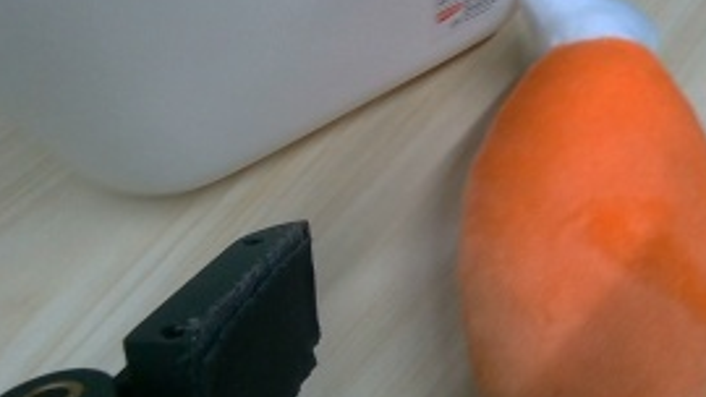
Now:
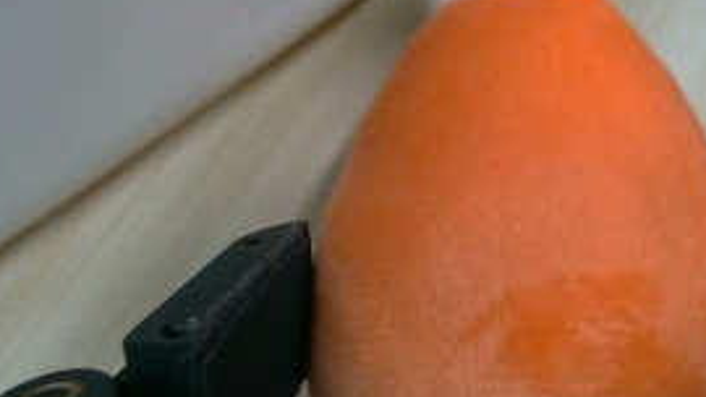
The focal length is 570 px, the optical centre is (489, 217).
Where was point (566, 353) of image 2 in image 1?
[622, 237]
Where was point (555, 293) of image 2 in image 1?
[619, 205]
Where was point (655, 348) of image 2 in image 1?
[672, 242]
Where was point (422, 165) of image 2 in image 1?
[545, 133]
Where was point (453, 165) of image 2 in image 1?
[564, 134]
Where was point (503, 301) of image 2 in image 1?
[589, 206]
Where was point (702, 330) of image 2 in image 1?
[698, 239]
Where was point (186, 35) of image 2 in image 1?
[393, 48]
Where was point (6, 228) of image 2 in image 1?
[255, 155]
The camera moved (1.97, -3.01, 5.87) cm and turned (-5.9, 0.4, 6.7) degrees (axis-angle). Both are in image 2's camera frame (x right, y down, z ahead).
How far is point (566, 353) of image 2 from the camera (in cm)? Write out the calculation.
In image 1: (622, 237)
Lens distortion: small
Without the rotation = (622, 237) rotated by (5.9, -0.4, -6.7) degrees = (616, 163)
Shift in y = 163 - 353 = -190 px
Pixels from centre = 163 - 217 = -54 px
Depth = (focal length · move down - pixels from centre · move ahead) / shift = (570 · (-3.01) - (-54) · 5.87) / (-190) = (-1715.7 - (-316.98)) / (-190) = -1398.72 / (-190) = 7.4 cm
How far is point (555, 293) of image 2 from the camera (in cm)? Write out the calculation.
In image 1: (619, 205)
Lens distortion: small
Without the rotation = (619, 205) rotated by (5.9, -0.4, -6.7) degrees = (610, 131)
Shift in y = 131 - 293 = -162 px
Pixels from centre = 131 - 217 = -86 px
Depth = (focal length · move down - pixels from centre · move ahead) / shift = (570 · (-3.01) - (-86) · 5.87) / (-162) = (-1715.7 - (-504.82)) / (-162) = -1210.88 / (-162) = 7.5 cm
